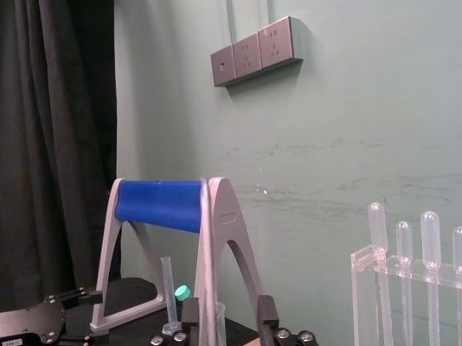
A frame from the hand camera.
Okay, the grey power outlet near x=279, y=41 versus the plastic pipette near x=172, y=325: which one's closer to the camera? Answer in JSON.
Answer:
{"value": "plastic pipette"}
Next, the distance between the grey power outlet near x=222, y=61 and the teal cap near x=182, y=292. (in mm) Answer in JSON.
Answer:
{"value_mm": 610}
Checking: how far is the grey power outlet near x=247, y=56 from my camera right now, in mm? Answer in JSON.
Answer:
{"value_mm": 806}
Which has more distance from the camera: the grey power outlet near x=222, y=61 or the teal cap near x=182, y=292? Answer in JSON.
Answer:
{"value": "grey power outlet"}
